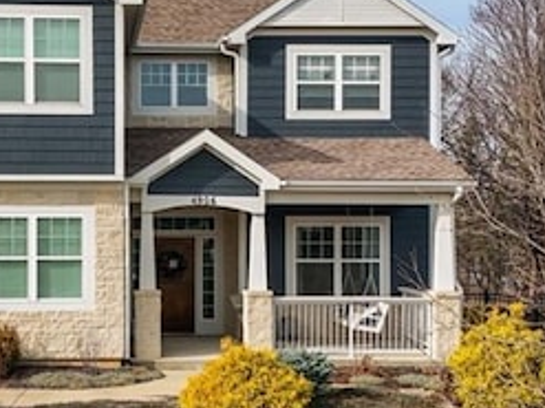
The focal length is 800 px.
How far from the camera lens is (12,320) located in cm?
1191

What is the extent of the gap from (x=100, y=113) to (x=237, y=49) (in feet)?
12.5

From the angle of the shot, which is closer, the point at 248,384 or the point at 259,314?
the point at 248,384

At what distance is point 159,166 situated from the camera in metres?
12.6

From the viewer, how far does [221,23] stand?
1609cm

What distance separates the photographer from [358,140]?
608 inches

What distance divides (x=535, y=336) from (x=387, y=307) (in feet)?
16.1

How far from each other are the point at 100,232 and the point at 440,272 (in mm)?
5560

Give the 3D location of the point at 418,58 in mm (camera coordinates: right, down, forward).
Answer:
(2610, -2678, 15717)

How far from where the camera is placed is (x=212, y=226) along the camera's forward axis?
15.8m

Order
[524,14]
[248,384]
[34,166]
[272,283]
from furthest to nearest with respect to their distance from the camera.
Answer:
[524,14], [272,283], [34,166], [248,384]

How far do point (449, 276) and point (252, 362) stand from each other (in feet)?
19.0

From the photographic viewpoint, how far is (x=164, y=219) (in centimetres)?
1558

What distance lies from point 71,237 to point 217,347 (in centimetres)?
356

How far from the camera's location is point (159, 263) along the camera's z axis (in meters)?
15.7

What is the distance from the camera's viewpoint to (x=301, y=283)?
1541 cm

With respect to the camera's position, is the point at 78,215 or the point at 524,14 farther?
the point at 524,14

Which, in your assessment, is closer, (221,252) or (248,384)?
(248,384)

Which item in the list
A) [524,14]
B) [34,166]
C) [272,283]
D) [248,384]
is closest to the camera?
[248,384]

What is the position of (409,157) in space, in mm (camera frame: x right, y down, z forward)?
(2293, -786, 14563)

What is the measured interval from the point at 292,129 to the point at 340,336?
4078 mm

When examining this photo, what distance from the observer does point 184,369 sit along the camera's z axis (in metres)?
12.6

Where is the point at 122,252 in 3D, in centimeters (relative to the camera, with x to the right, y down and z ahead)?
(-236, 76, 1245)
